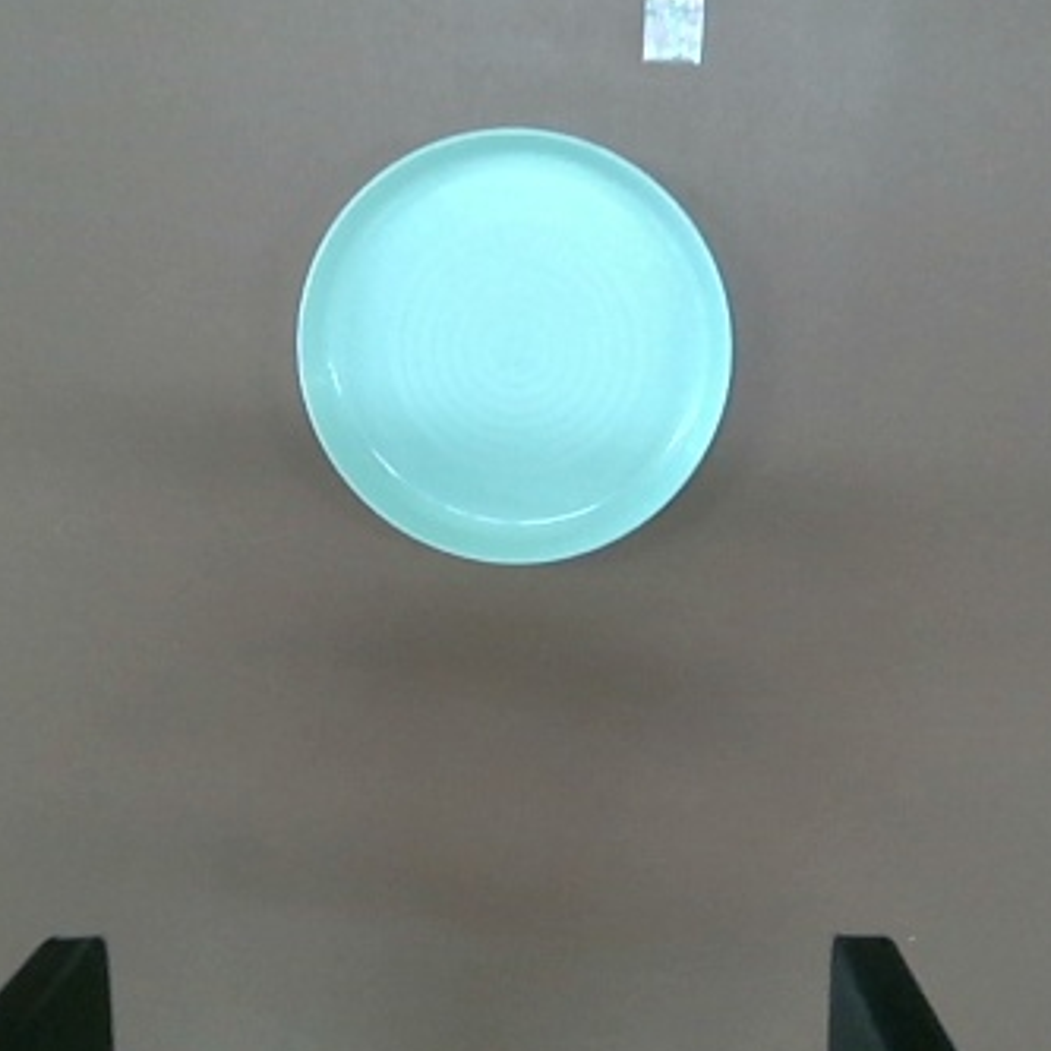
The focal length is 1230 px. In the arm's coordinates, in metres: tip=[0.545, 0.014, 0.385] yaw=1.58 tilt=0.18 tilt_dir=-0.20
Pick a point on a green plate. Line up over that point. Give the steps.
Green plate: at (516, 345)
Spot straight below the gripper: (557, 414)
Error right in the picture ~ -0.018 m
Error up in the picture ~ 0.030 m
Picture right, in the arm's axes = (cos(yaw), sin(yaw)) = (cos(1.58), sin(1.58)) = (-0.009, 1.000)
Picture up, in the arm's axes = (-sin(yaw), cos(yaw)) = (-1.000, -0.009)
Move = error right * picture right + error up * picture up = -0.018 * (-0.009, 1.000) + 0.030 * (-1.000, -0.009) = (-0.030, -0.018) m
Target = tip + move = (0.545, 0.014) + (-0.030, -0.018) = (0.515, -0.004) m
Distance to move = sqrt((-0.030)**2 + (-0.018)**2) = 0.035 m
Lined up already (within 0.02 m)? 0.035 >= 0.02, so no
